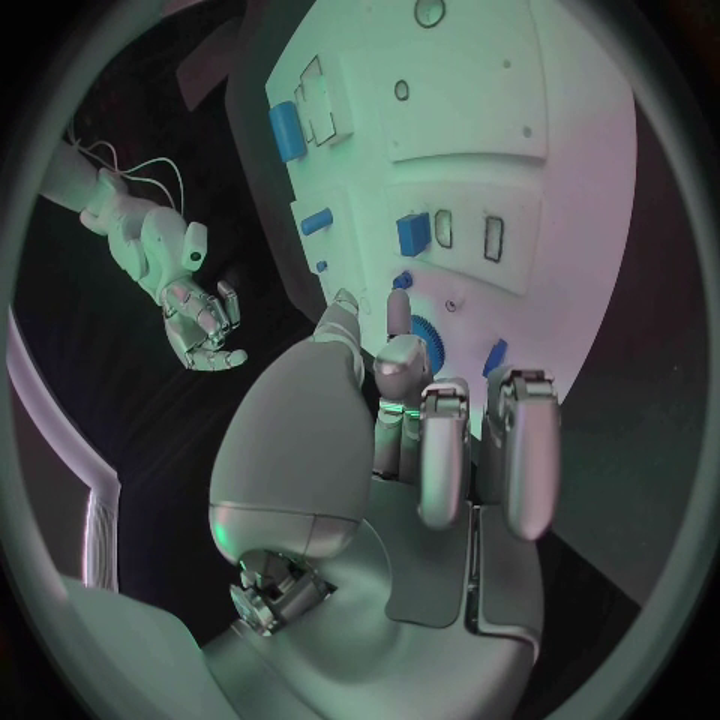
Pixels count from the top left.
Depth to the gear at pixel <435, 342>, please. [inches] around 7.5 inches
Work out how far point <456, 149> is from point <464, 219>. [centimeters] around 3.7 centimeters
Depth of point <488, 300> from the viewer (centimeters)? around 13.3 centimeters
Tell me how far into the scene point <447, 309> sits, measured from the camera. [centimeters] around 16.8 centimeters
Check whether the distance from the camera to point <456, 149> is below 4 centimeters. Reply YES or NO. NO
